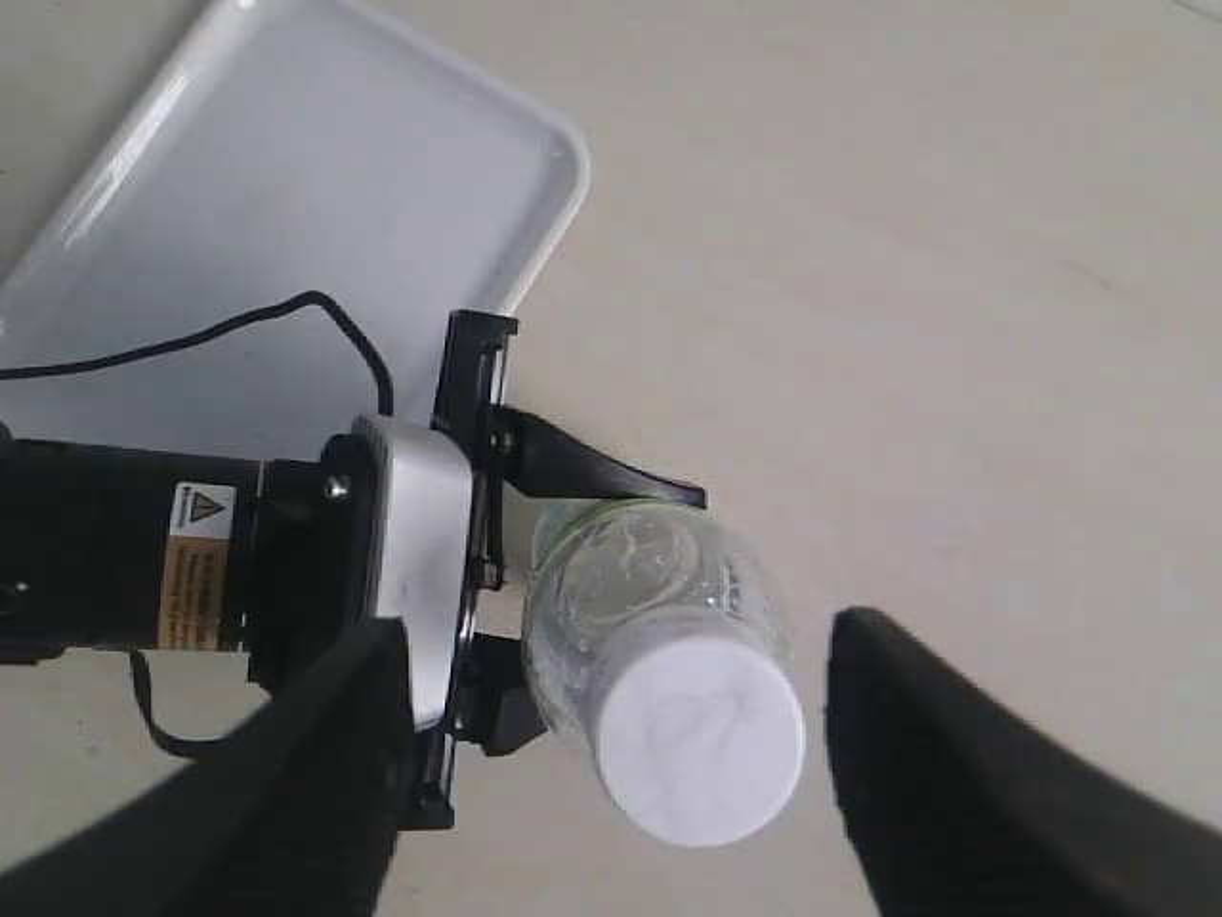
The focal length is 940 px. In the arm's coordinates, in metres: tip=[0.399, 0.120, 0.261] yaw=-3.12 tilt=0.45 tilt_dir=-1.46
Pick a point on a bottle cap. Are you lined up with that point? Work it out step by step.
Bottle cap: at (697, 730)
Going straight down, the gripper lands at: (624, 623)
Gap right in the picture ≈ 0.014 m
Gap up in the picture ≈ -0.017 m
Picture right, in the arm's axes = (cos(yaw), sin(yaw)) = (cos(-3.12), sin(-3.12)) = (-1.000, -0.022)
Picture up, in the arm's axes = (-sin(yaw), cos(yaw)) = (0.022, -1.000)
Move = gap right * picture right + gap up * picture up = 0.014 * (-1.000, -0.022) + (-0.017) * (0.022, -1.000) = (-0.014, 0.017) m
New position = tip + move = (0.399, 0.120) + (-0.014, 0.017) = (0.385, 0.137) m
Distance to move = sqrt((-0.014)^2 + 0.017^2) = 0.022 m
Lined up (within 0.02 m)? 0.022 >= 0.02, so no
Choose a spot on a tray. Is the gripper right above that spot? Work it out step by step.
Tray: at (308, 148)
Going straight down, the gripper lands at: (624, 623)
Gap right in the picture ≈ -0.143 m
Gap up in the picture ≈ 0.179 m
Picture right, in the arm's axes = (cos(yaw), sin(yaw)) = (cos(-3.12), sin(-3.12)) = (-1.000, -0.022)
Picture up, in the arm's axes = (-sin(yaw), cos(yaw)) = (0.022, -1.000)
Move = gap right * picture right + gap up * picture up = -0.143 * (-1.000, -0.022) + 0.179 * (0.022, -1.000) = (0.147, -0.176) m
New position = tip + move = (0.399, 0.120) + (0.147, -0.176) = (0.546, -0.056) m
Distance to move = sqrt(0.147^2 + (-0.176)^2) = 0.229 m
Lined up (within 0.02 m)? 0.229 >= 0.02, so no
